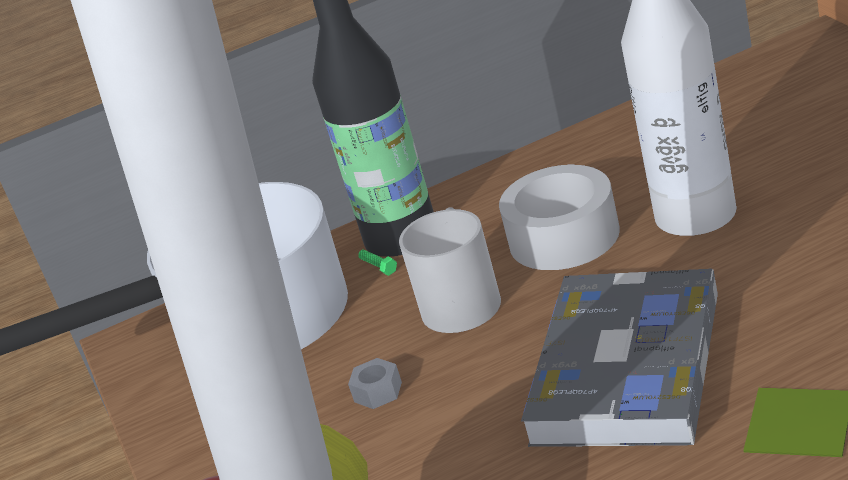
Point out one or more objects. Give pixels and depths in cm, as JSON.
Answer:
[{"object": "tile", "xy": [798, 422], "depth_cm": 111.0}, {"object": "bolt", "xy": [379, 262], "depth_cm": 142.3}]

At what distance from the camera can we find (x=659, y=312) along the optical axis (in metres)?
1.223

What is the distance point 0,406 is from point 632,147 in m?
1.933

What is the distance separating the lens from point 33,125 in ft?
13.799

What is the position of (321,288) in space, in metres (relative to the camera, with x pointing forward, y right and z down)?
(1.351, -0.094, 0.044)

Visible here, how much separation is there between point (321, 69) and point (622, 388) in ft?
1.383

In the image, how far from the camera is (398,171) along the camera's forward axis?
1402 millimetres

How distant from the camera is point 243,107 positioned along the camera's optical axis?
164.4 centimetres

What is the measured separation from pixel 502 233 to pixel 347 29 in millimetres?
252

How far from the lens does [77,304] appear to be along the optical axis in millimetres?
1301

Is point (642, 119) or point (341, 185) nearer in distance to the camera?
point (642, 119)

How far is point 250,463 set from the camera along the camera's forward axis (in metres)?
0.905

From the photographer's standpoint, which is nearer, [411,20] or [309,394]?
[309,394]

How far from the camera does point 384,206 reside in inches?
55.74

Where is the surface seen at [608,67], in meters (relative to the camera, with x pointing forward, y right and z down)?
(1.808, 0.226, -0.211)

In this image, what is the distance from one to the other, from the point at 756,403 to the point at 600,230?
0.881 feet

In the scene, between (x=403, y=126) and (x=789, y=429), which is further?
(x=403, y=126)

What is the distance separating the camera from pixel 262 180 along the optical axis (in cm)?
169.1
